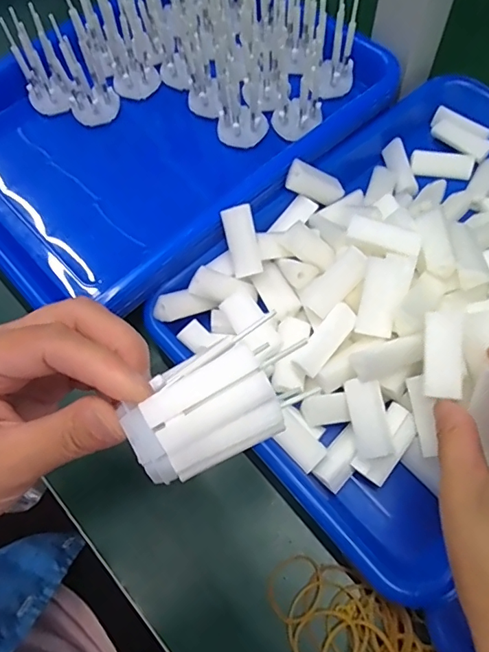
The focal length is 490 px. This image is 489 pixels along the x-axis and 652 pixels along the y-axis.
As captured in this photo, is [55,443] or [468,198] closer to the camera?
[55,443]

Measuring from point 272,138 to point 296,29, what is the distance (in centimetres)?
9.0

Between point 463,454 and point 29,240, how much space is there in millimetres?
316

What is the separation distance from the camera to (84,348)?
17.6 cm

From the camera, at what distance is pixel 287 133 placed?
1.263 feet

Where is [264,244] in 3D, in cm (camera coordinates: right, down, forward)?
(1.4, -5.5, 33.4)

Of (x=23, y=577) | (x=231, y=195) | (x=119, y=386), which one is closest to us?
(x=119, y=386)

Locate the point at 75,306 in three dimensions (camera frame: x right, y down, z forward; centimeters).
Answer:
(-6.9, -0.8, 20.1)

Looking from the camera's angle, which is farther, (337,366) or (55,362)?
(337,366)

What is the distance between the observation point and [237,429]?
18.4 centimetres

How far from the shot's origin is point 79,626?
0.411 m

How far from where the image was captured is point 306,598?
28.1cm

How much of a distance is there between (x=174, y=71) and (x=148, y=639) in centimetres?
48.8

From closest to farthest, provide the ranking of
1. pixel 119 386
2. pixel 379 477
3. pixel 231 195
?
1. pixel 119 386
2. pixel 379 477
3. pixel 231 195

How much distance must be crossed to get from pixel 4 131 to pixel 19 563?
0.364 metres

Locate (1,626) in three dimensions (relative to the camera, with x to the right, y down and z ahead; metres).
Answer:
(-0.153, 0.189, 0.311)

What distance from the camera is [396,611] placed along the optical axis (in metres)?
0.267

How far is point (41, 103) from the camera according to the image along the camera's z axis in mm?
410

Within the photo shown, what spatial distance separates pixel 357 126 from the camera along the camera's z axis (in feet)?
1.236

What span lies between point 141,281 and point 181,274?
33 mm

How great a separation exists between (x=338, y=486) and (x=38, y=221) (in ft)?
0.896

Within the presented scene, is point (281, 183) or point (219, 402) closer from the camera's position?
point (219, 402)

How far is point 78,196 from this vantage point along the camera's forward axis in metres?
0.368
